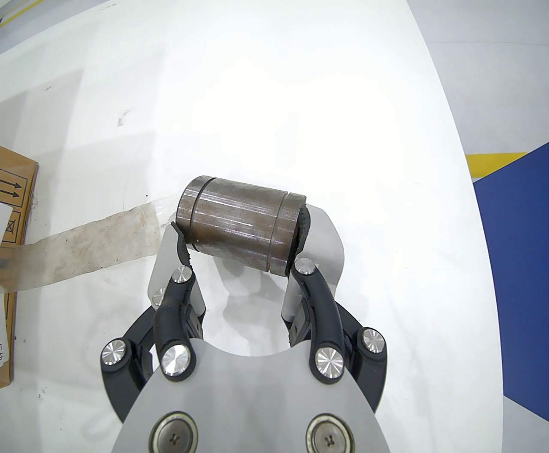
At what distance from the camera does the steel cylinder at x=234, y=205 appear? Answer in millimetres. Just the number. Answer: 102
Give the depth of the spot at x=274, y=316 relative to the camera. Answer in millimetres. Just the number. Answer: 149
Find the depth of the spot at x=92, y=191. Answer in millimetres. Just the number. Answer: 205
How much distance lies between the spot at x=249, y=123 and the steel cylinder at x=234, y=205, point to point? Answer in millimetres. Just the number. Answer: 115
